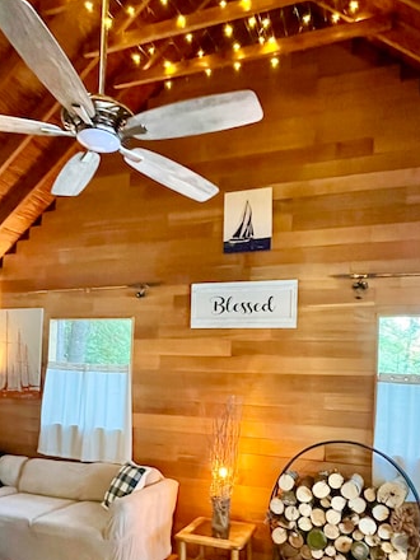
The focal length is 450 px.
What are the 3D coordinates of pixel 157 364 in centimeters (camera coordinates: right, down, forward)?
(-49, 82, 416)

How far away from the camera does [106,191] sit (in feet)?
15.6

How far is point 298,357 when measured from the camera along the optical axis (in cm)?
365

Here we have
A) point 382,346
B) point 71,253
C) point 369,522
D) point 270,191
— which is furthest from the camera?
point 71,253

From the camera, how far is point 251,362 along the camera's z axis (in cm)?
379

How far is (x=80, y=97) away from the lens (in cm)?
195

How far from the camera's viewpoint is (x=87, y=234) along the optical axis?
477cm

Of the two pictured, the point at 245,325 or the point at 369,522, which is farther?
the point at 245,325

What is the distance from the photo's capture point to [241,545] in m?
2.89

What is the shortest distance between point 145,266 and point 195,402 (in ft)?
4.55

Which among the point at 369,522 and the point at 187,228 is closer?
the point at 369,522

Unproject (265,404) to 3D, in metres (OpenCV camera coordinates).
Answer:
(0.47, 1.07, 3.65)

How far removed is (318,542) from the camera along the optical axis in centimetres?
290

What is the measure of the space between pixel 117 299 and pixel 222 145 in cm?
170

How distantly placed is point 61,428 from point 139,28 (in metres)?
3.48

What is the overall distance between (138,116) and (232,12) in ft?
5.39

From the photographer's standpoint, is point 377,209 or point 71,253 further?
point 71,253

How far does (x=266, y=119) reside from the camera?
13.8 ft

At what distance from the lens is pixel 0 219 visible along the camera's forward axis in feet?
15.6

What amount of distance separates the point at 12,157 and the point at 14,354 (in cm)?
201

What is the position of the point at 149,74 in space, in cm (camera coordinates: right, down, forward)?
(-49, -163, 417)

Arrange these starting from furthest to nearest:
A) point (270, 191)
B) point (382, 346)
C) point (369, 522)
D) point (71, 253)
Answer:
point (71, 253), point (270, 191), point (382, 346), point (369, 522)

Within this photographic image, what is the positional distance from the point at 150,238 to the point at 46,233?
4.28 ft
